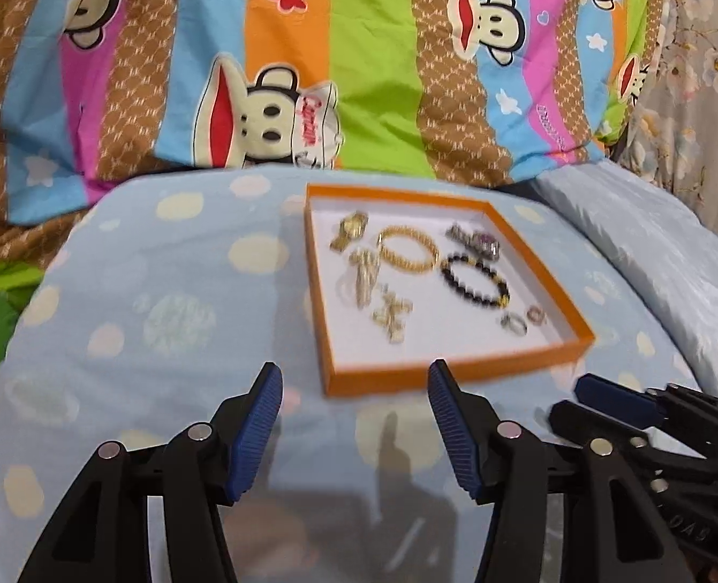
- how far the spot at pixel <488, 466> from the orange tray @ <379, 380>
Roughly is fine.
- Around 11 centimetres
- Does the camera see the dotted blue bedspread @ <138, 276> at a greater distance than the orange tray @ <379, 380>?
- Yep
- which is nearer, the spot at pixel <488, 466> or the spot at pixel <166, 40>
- The spot at pixel <488, 466>
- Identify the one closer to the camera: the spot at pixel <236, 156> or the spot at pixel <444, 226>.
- The spot at pixel <444, 226>
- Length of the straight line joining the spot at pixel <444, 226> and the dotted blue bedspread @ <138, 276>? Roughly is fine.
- Around 30 centimetres
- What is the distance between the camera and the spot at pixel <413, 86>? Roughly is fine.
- Around 44 centimetres
